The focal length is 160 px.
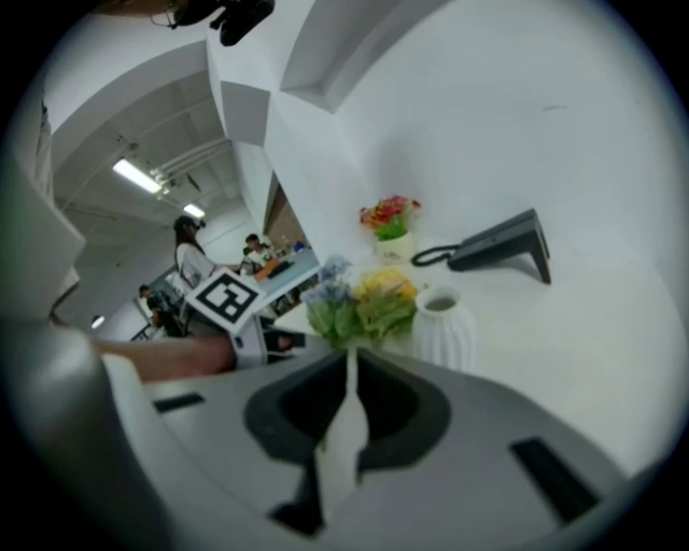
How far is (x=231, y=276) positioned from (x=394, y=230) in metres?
0.40

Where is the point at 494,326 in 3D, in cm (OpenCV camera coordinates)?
(21.2, 8.0, 18.1)

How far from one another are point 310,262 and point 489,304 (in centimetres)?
103.8

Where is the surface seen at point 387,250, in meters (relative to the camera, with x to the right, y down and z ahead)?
(0.114, -0.063, 0.464)

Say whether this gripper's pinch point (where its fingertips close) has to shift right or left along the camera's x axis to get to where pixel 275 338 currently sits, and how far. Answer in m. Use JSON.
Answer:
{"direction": "left", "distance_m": 0.080}

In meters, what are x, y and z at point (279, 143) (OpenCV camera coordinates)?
(-0.276, -0.514, 0.522)

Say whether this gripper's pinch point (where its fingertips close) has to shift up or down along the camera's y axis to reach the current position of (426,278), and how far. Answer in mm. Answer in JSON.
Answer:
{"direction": "up", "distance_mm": 38}

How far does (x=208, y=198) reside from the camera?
132.39 inches

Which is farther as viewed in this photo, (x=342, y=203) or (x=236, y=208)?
(x=236, y=208)

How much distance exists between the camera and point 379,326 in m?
0.23

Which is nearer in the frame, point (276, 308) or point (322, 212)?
point (322, 212)

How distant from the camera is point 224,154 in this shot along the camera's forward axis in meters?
2.23

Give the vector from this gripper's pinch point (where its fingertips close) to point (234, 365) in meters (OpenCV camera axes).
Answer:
(-0.101, 0.036, 0.016)

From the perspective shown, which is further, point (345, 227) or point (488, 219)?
point (345, 227)

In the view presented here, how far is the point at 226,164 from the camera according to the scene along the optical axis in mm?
2562

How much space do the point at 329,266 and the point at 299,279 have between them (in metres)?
0.69

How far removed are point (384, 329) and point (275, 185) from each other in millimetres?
1517

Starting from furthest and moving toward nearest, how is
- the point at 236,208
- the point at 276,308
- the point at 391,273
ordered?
the point at 236,208 → the point at 276,308 → the point at 391,273

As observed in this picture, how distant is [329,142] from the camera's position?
477 mm

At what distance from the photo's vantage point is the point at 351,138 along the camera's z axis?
480 mm

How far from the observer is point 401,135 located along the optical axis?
13.69 inches

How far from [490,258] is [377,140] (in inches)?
17.72

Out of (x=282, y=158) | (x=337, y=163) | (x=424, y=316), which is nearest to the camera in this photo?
(x=424, y=316)

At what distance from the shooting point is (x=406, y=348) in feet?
0.71

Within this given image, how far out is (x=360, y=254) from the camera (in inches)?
23.45

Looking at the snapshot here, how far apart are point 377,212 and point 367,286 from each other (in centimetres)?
24.6

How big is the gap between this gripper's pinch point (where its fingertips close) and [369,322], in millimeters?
146
